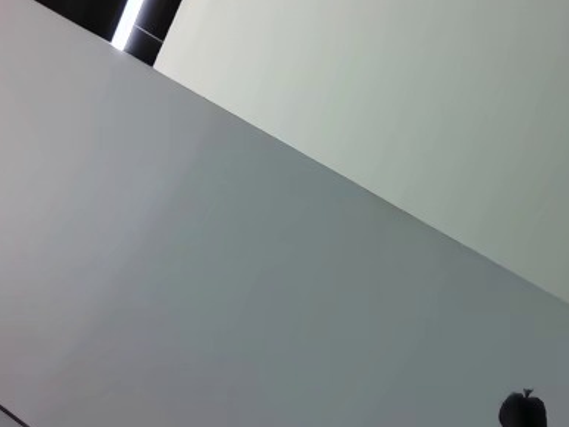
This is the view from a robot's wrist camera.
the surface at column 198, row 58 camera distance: 3.245 m
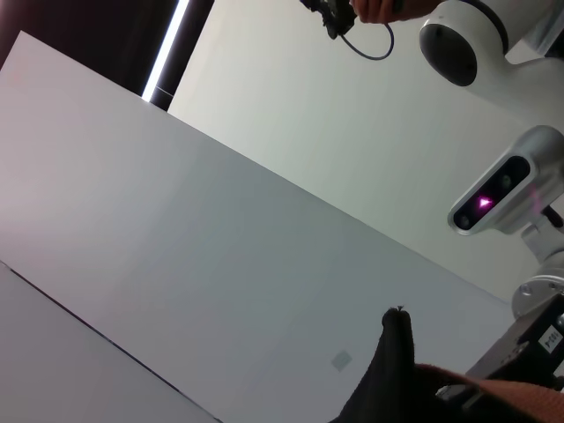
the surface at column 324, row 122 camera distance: 2.862 m
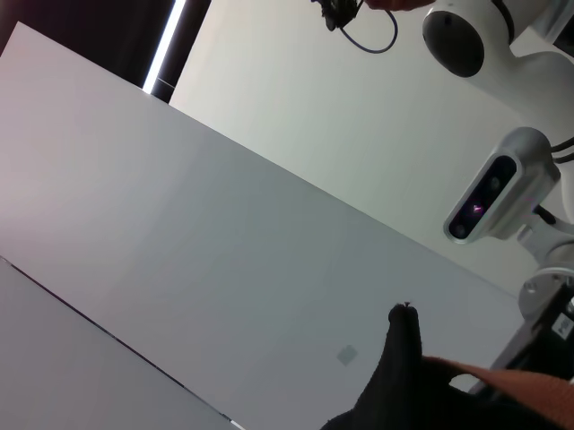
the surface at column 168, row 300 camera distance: 0.925 m
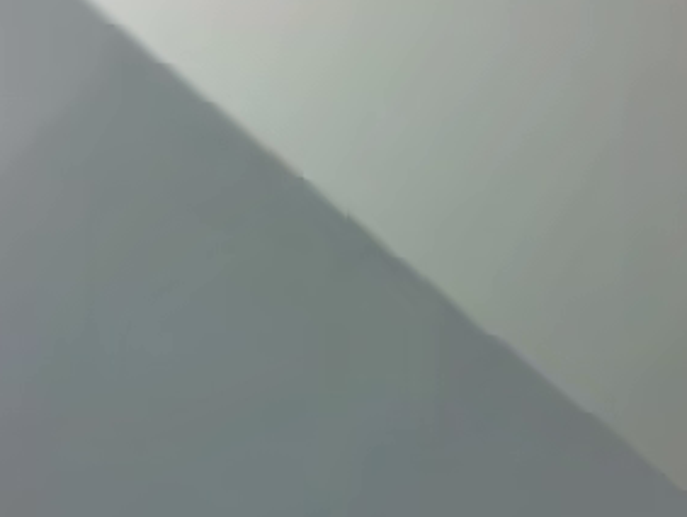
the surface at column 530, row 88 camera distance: 2.828 m
